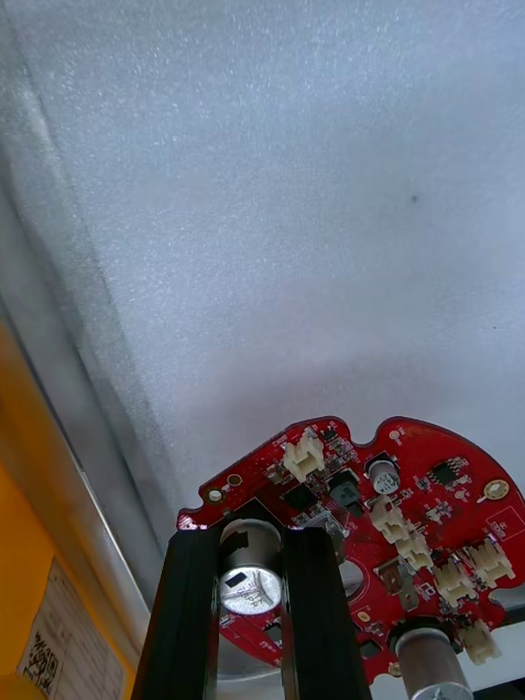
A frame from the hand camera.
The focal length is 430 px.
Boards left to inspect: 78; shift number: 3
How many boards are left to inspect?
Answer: There are 78 boards left to inspect.
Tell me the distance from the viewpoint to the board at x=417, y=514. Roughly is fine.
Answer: Roughly 113 mm
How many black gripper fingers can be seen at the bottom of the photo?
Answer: There are two black gripper fingers.
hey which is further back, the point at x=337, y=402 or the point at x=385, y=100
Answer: The point at x=337, y=402
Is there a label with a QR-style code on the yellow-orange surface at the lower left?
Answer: Yes, a label with a square code is stuck there.
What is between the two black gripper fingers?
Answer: A silver cylindrical component
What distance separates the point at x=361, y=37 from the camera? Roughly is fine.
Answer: Roughly 112 mm
